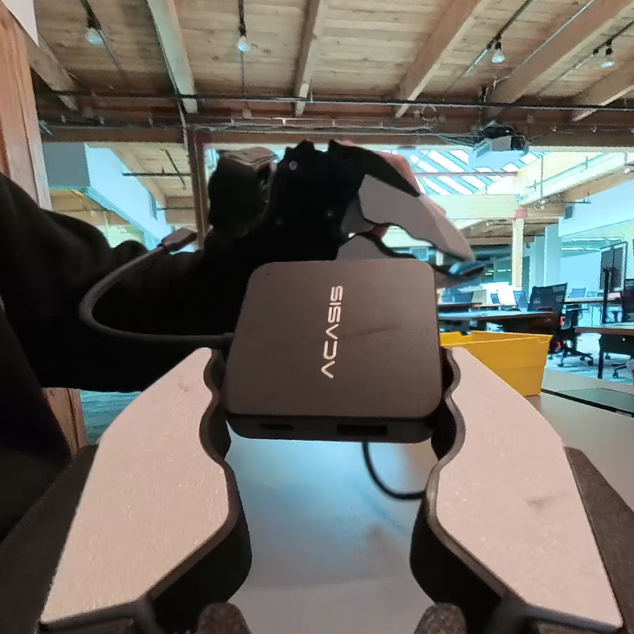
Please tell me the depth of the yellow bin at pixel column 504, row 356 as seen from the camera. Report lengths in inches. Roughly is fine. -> about 27 inches
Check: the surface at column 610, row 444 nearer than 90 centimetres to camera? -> yes
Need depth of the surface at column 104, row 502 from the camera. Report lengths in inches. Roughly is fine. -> about 3 inches
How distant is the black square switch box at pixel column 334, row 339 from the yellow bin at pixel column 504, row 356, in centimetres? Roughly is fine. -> about 64 centimetres
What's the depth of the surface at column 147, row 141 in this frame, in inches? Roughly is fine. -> about 209 inches
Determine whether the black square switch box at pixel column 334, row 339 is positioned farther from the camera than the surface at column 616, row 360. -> no
